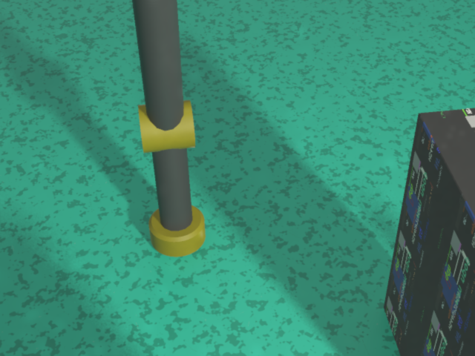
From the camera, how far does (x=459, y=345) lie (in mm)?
623

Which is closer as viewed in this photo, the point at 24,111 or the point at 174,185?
the point at 174,185

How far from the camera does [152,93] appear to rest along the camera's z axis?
0.753 metres

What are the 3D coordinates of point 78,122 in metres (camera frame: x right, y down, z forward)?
(-0.249, -0.088, 1.141)

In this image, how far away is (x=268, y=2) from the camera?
142.4 cm

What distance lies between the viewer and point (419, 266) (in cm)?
70.9

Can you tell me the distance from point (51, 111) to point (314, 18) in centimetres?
52.6

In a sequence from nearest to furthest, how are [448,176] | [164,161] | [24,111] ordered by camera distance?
[448,176] → [164,161] → [24,111]

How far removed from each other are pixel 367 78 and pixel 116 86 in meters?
0.417

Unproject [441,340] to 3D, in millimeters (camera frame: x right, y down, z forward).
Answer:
(186, 148, 668)

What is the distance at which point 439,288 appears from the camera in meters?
0.660

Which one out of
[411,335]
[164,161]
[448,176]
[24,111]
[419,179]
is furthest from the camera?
[24,111]

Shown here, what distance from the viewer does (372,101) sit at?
3.830 feet

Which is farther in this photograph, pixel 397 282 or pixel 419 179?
pixel 397 282

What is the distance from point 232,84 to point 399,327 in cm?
55.4

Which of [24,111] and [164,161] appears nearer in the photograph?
[164,161]

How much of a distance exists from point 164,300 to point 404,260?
0.955ft

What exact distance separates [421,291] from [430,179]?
0.122m

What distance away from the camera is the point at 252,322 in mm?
843

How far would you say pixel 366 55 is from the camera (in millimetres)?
1271

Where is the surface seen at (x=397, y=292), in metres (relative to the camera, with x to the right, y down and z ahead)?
(0.174, 0.124, 0.792)

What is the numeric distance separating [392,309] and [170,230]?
0.285 metres

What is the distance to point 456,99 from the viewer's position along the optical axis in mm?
1168
